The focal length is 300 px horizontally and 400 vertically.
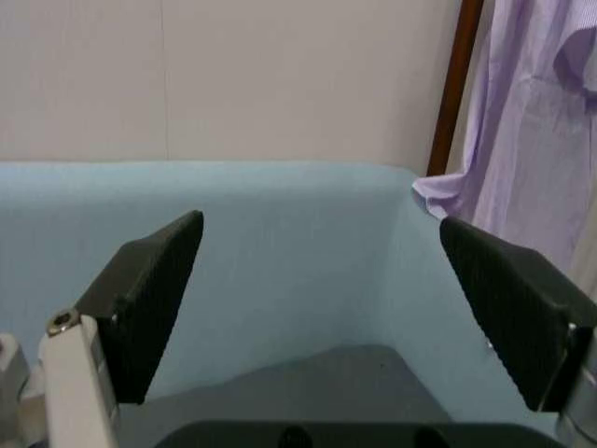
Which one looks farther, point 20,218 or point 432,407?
point 432,407

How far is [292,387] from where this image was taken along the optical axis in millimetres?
751

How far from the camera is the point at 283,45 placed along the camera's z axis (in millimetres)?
668

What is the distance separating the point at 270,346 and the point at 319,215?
0.287 meters

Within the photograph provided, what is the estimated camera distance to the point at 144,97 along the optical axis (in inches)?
23.85

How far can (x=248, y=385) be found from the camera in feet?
2.487

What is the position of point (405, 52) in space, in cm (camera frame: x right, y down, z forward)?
(28.1, -33.4, 77.1)

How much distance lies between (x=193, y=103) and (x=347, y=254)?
454 millimetres

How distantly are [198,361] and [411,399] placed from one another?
0.519 meters

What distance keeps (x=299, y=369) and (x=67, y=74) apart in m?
0.699

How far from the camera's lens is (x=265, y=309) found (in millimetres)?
747

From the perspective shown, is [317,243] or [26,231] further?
[317,243]

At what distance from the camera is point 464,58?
769mm

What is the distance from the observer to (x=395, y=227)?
803mm

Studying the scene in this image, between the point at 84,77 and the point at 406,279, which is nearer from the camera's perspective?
the point at 84,77

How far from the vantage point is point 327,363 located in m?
0.808

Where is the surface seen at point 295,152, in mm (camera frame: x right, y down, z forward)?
(-2, -139, 760)

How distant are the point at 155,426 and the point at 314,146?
0.615 meters

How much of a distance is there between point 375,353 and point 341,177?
378 mm

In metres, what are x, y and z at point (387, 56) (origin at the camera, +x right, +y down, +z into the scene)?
(0.232, -0.322, 0.760)

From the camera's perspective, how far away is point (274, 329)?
772 mm
